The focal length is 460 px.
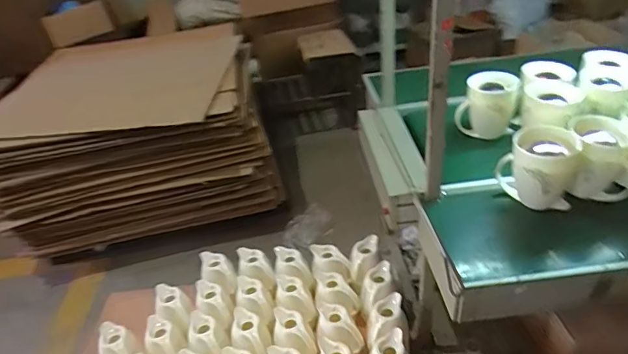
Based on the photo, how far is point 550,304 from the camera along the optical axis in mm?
1148

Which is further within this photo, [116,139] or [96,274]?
[96,274]

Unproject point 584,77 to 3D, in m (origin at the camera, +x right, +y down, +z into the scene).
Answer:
(0.915, -0.335, 1.545)

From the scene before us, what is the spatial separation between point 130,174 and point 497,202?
5.302 ft

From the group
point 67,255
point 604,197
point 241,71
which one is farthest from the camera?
point 241,71

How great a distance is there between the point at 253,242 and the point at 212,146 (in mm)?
591

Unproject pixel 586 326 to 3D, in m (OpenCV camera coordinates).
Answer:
(0.942, 0.517, 1.584)

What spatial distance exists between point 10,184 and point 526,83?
2.149 m

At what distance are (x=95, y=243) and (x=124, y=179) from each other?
376mm

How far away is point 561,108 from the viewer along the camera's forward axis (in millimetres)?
1438

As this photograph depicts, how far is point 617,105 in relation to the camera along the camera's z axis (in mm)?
1460

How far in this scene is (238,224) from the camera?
2.360 metres

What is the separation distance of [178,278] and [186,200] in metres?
0.436

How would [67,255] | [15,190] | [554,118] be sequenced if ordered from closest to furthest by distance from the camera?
[554,118] < [15,190] < [67,255]

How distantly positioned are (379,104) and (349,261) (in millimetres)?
647

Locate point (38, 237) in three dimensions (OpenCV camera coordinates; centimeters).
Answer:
(-133.0, 29.3, 220.3)

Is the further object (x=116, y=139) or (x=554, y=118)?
(x=116, y=139)

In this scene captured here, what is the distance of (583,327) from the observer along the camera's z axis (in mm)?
1588

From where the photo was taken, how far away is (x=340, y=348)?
1436 mm

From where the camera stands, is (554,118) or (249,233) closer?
(554,118)

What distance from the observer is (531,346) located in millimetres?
1654

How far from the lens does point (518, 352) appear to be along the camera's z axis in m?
1.670

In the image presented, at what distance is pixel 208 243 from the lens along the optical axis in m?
2.371
